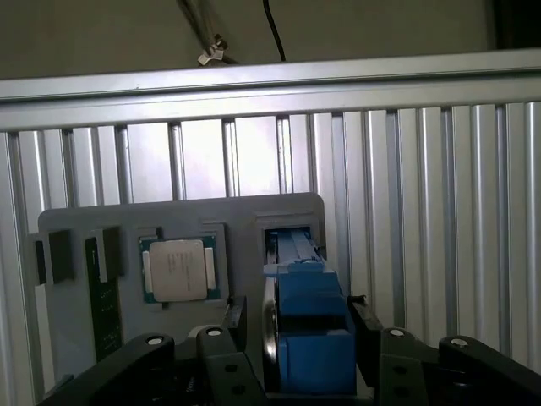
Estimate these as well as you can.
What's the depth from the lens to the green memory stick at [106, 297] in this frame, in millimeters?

225 mm

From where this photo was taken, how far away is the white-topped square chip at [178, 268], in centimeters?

22.4 cm

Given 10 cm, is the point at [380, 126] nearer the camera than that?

No

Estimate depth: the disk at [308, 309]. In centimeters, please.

8.8 cm

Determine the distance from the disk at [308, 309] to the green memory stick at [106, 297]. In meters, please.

0.188 m

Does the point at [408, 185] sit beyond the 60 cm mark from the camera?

No

